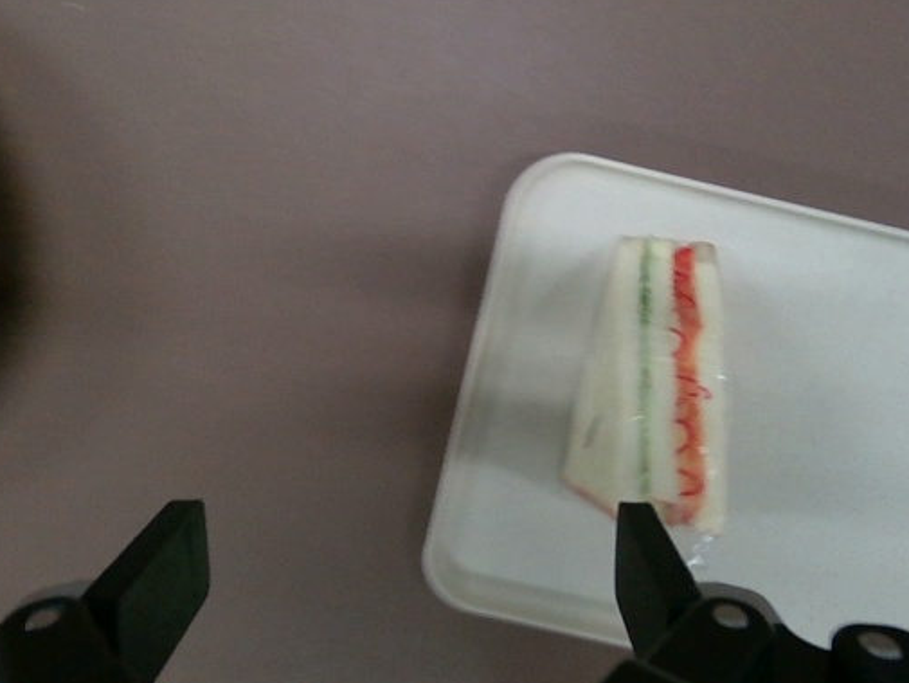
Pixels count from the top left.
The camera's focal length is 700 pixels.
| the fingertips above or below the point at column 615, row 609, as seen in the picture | Above |
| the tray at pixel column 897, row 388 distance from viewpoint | 37.1 cm |
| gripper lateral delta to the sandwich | Right 9.8 cm |
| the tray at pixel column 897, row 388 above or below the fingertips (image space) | Above |
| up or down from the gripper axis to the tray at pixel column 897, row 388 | Down |
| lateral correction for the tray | Right 24.2 cm |
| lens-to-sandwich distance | 30.8 cm |
